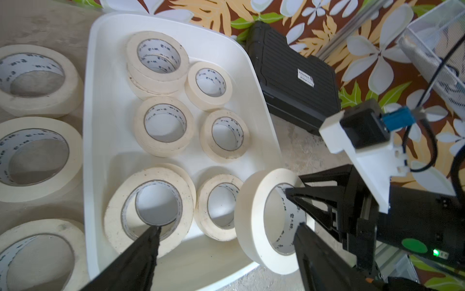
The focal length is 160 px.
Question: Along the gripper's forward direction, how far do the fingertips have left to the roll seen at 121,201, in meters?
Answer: About 0.101 meters

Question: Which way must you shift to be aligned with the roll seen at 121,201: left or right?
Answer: Left

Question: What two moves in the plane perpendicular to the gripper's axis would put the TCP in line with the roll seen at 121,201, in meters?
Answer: Left: 0.148 meters, then down: 0.078 meters

